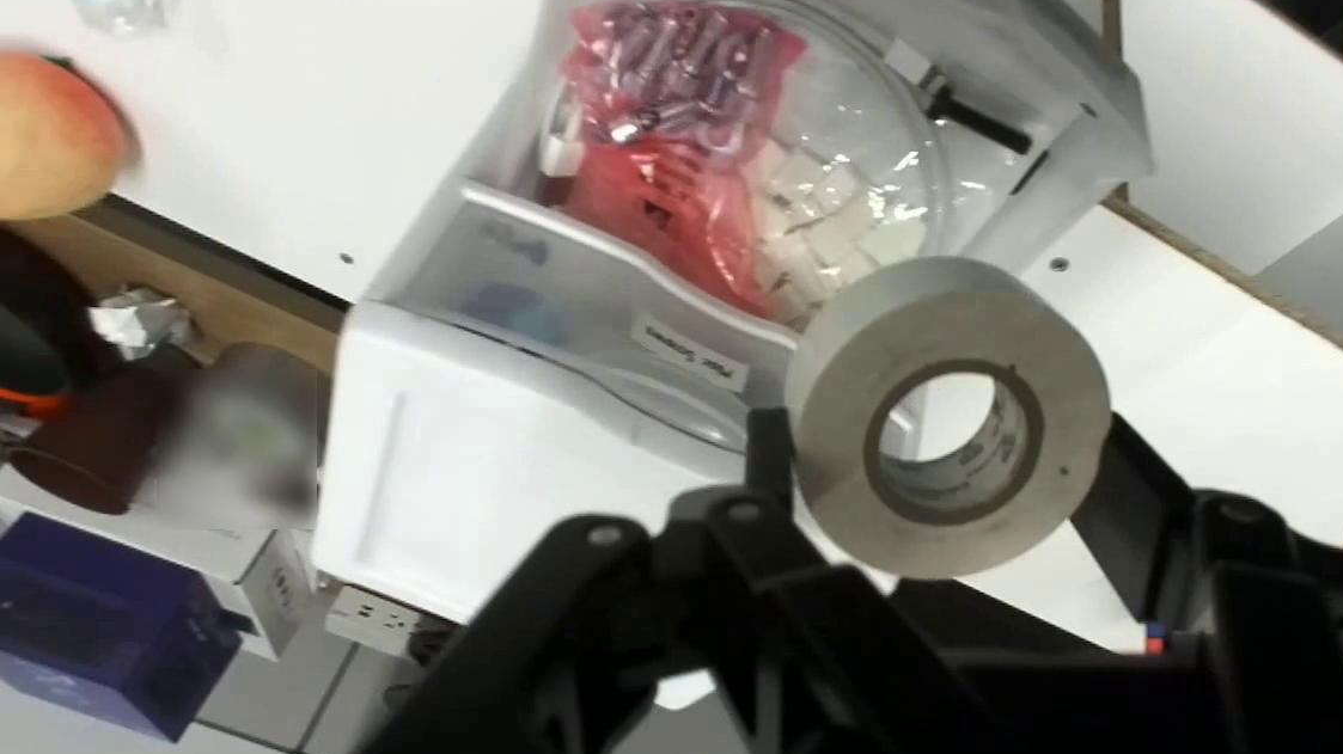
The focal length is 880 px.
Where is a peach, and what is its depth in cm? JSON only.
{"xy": [61, 128], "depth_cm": 40.1}
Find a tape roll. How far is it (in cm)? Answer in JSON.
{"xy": [933, 520], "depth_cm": 16.3}
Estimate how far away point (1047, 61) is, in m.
0.232
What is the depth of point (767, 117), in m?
0.264
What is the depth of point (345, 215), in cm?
45.6
